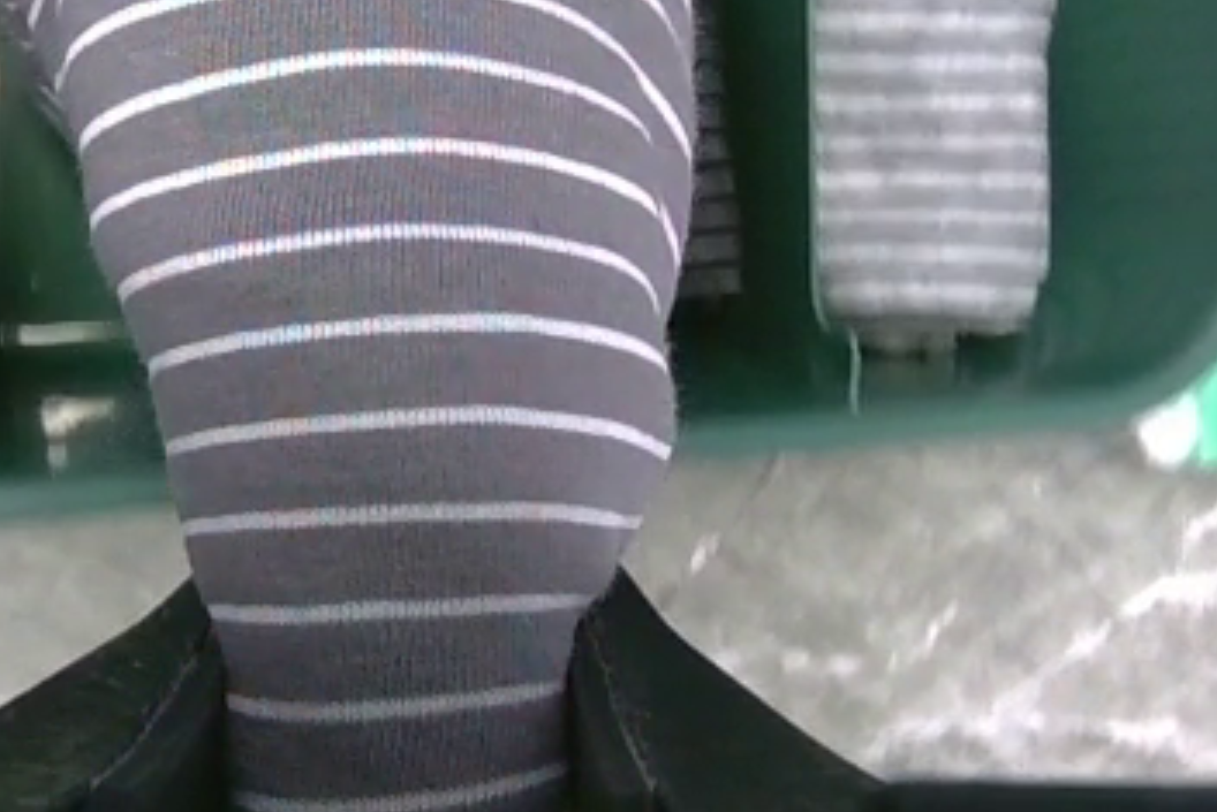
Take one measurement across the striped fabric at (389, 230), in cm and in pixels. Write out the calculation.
Real size ≈ 5.0 cm
Endpoints: (127, 314), (693, 134)
Size in pixels = √((693 - 127)² + (314 - 134)²) = 594 px
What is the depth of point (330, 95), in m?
0.095
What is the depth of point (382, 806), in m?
0.097
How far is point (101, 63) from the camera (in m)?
0.099
